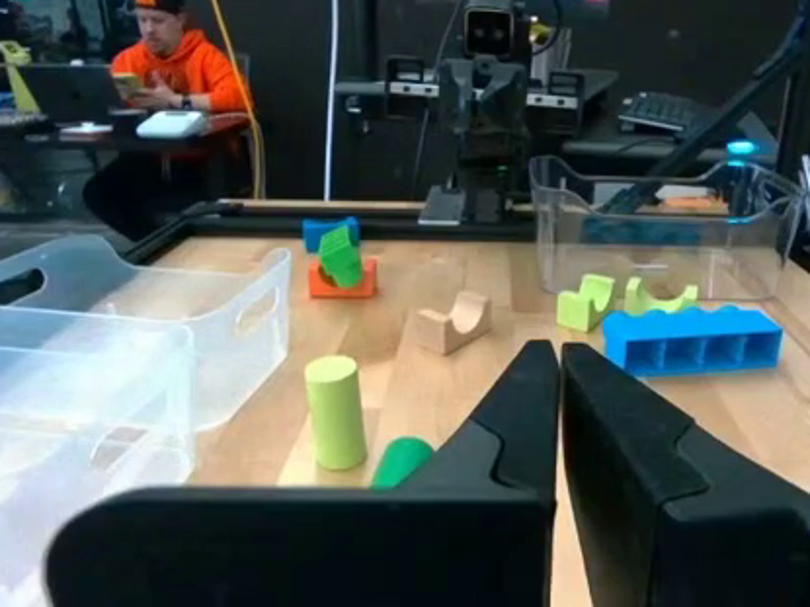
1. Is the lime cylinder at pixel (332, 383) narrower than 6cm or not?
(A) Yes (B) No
(A) Yes
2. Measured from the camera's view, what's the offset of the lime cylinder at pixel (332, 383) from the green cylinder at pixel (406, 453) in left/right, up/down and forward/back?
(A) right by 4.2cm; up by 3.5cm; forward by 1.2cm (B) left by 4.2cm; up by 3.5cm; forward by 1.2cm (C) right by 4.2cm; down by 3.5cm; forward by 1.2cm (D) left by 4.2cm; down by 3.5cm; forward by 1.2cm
(B) left by 4.2cm; up by 3.5cm; forward by 1.2cm
